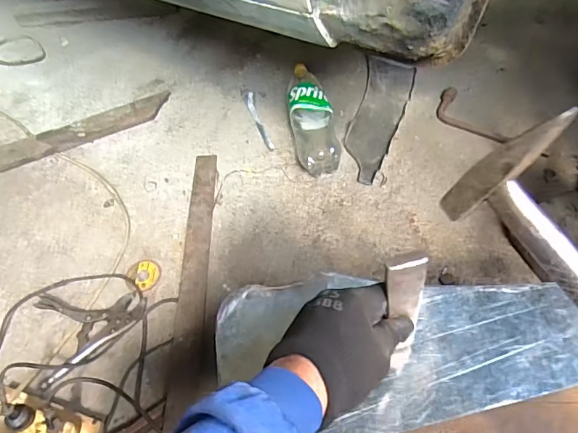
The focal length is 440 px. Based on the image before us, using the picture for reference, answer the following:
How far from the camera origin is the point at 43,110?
1.207 metres

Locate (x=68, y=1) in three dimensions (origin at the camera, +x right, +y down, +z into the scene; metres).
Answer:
(-0.756, -0.736, 1.513)

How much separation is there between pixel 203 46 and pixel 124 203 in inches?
23.51

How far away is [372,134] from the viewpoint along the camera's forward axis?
1055mm

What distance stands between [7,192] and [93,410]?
0.595 meters

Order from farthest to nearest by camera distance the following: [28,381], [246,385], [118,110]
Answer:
[118,110], [28,381], [246,385]

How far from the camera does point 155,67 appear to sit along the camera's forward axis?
1.296m

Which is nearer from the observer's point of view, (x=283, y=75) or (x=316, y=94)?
(x=316, y=94)

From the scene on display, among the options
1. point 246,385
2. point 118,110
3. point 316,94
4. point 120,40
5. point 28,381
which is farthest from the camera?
point 120,40

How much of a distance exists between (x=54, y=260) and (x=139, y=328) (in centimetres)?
27.1

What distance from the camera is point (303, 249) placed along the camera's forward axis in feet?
2.972

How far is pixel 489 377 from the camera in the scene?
46.0cm

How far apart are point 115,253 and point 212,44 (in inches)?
28.81

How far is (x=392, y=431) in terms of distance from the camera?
435mm

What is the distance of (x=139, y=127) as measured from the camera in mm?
1150

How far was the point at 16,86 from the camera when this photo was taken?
1283 millimetres

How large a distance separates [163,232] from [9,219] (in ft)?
1.223

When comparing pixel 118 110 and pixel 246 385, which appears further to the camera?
pixel 118 110

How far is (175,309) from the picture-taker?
84.9 cm

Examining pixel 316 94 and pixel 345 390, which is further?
pixel 316 94

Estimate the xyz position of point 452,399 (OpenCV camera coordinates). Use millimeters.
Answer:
(167, 186, 449)

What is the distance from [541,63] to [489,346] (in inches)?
39.34

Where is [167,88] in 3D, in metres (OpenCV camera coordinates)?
(-0.340, -0.358, 1.234)
